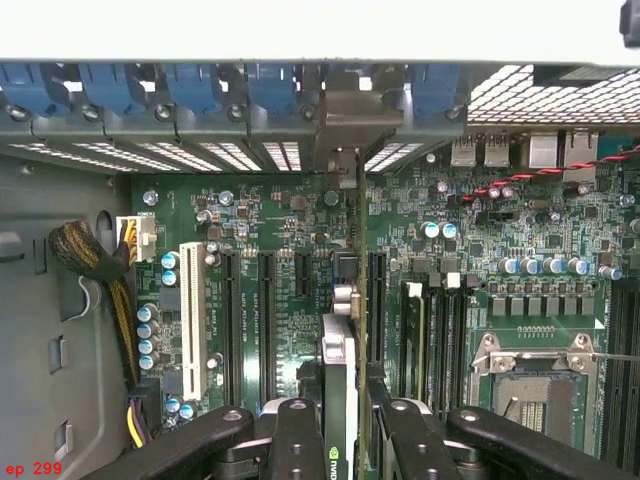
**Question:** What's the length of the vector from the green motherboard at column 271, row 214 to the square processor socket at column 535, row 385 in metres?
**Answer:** 0.184

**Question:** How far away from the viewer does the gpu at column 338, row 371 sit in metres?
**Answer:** 0.133

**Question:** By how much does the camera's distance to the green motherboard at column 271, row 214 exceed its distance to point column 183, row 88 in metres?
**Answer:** 0.124

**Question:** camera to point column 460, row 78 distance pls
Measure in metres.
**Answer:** 0.100

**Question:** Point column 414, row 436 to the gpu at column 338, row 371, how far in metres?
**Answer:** 0.044

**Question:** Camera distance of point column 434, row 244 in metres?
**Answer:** 0.225

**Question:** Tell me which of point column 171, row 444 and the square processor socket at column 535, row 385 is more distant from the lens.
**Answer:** square processor socket at column 535, row 385

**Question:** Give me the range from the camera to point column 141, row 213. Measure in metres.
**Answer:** 0.219

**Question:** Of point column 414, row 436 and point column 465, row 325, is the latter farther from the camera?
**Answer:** yep

